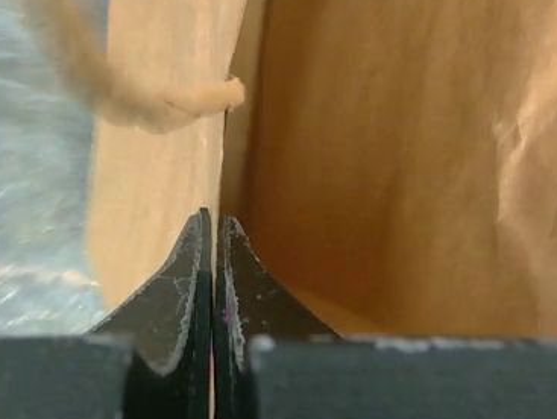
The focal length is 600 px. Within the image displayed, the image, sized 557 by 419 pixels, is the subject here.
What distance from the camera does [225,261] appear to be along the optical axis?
0.375 feet

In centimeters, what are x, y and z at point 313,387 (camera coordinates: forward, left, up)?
(3.4, -0.2, -1.0)

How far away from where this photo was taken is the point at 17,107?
42.4cm

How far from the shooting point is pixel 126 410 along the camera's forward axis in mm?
38

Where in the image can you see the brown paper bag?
[453, 14]

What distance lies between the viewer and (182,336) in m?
0.081

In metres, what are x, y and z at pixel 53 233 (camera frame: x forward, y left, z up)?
(0.442, 0.171, -0.018)

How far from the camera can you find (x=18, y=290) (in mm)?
430

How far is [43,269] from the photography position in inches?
17.28

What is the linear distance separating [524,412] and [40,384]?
0.087ft

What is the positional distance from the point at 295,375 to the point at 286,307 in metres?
0.058

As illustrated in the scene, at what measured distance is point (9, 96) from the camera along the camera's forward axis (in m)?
0.421

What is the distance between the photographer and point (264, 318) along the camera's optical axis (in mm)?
88

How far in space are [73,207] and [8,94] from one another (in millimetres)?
98
